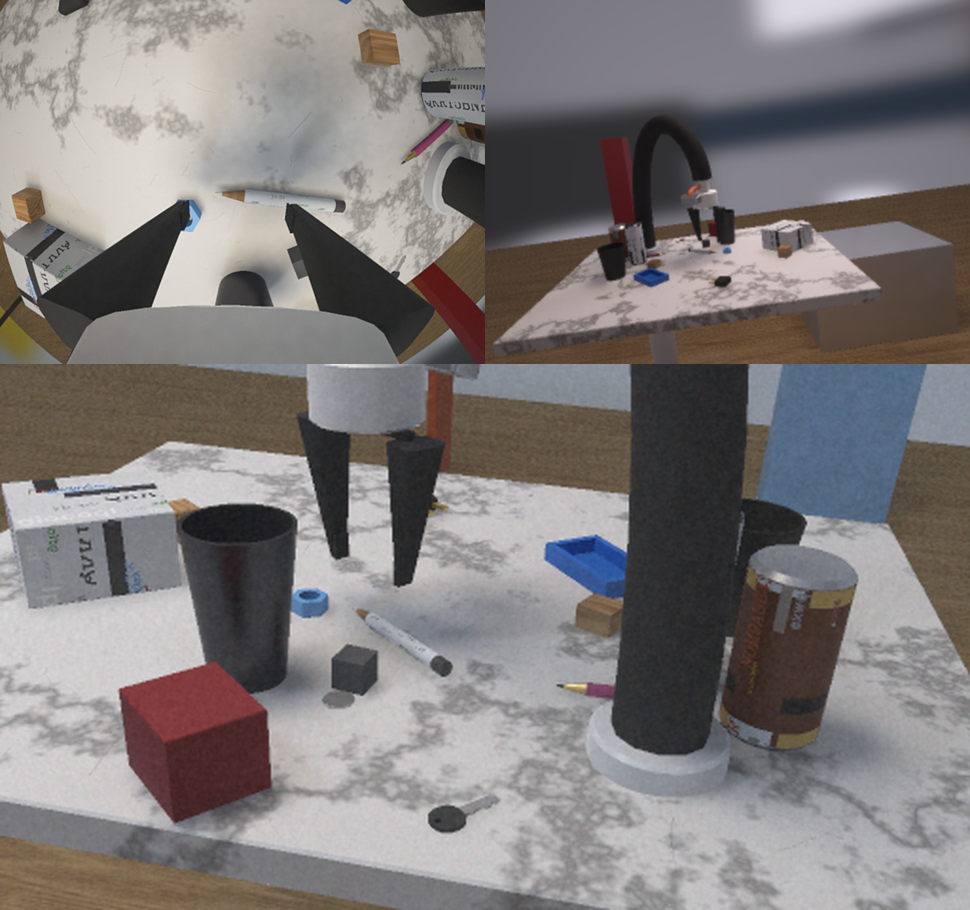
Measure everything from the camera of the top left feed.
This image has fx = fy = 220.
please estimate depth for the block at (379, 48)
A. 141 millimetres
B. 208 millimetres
A
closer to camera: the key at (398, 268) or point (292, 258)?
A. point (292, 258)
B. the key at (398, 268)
A
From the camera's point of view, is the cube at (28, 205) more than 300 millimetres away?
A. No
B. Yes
A
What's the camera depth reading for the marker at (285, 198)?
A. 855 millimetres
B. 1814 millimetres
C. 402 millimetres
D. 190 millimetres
D
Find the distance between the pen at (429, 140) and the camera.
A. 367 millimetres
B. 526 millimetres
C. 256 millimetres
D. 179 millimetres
D
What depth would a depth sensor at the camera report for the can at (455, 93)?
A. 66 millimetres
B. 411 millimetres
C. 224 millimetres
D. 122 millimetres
D
